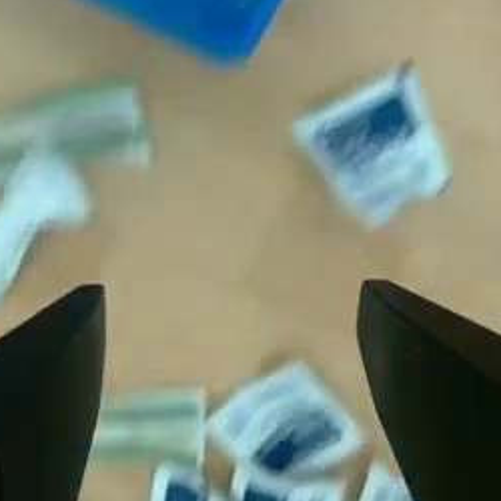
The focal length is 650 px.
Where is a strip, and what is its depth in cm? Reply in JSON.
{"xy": [25, 143], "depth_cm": 24.3}
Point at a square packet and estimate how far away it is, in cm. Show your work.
Pixel: (375, 143)
Edge pixels: (349, 94), (406, 202)
Span in the image = √((406 − 349)² + (202 − 94)²) = 122 px
Real span ≈ 4.8 cm
Depth = focal length × real span ÷ span in the image = 650 × 4.8 ÷ 122 = 25.6 cm
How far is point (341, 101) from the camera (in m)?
0.239
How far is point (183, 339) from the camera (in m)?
0.260
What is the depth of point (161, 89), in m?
0.240
